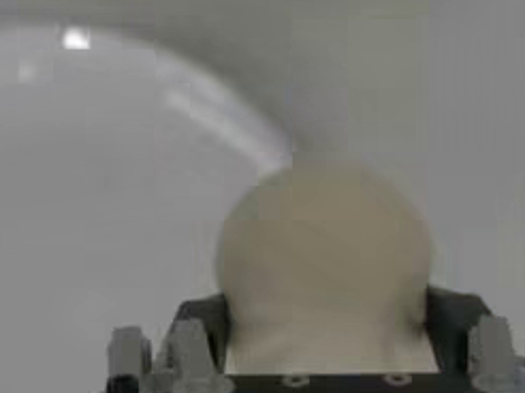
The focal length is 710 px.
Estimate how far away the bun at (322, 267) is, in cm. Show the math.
Physical span ≈ 7.0 cm
Endpoints: (216, 269), (429, 266)
Apparent span = √((429 - 216)² + (269 - 266)²) = 213 px
Distance from the camera = focal length · physical span / apparent span = 710 · 7.0 / 213 = 23.3 cm
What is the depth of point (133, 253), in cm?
39.3
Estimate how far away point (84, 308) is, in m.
0.383
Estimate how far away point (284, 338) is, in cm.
22.1
